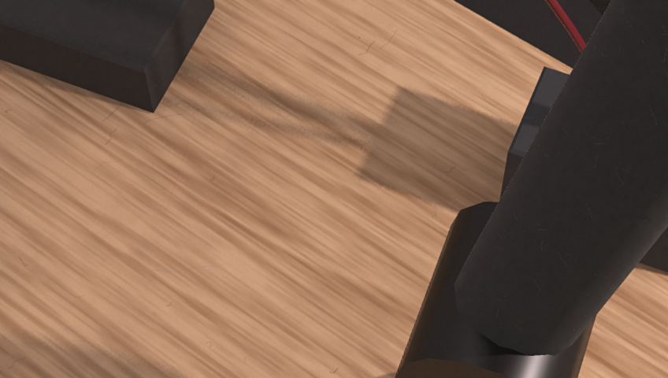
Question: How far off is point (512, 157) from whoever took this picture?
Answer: ~84.6 centimetres

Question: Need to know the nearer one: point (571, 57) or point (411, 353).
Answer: point (411, 353)

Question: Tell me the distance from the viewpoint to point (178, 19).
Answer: ~93.1 centimetres

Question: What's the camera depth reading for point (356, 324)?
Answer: ~86.7 centimetres

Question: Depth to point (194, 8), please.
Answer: ~95.3 centimetres

